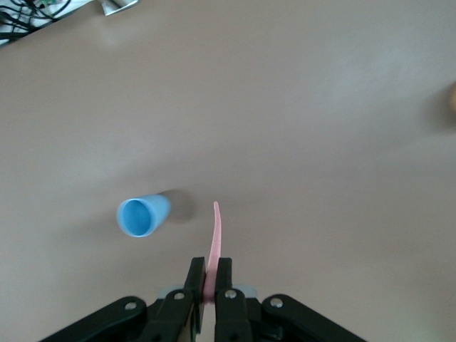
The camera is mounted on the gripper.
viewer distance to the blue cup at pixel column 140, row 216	60 centimetres.
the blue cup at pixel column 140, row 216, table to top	10 centimetres.
